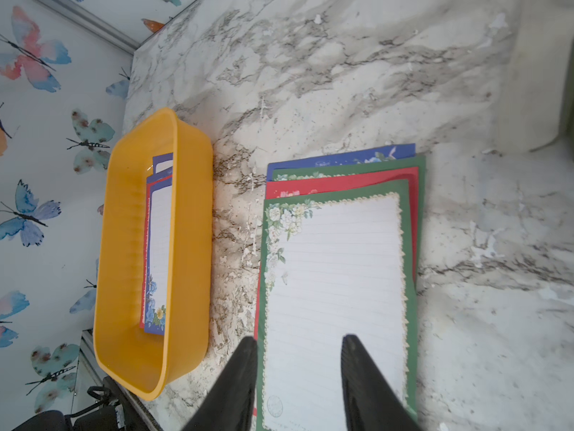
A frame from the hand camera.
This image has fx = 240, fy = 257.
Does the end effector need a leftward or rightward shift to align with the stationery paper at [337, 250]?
Going by the photo, right.

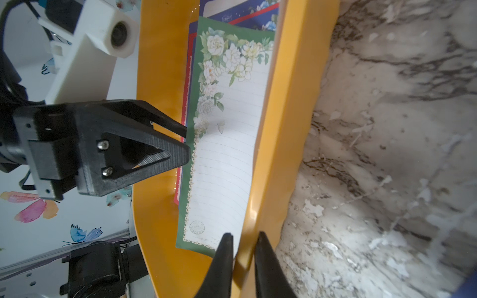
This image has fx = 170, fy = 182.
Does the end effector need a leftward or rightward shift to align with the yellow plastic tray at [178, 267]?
Going by the photo, left.

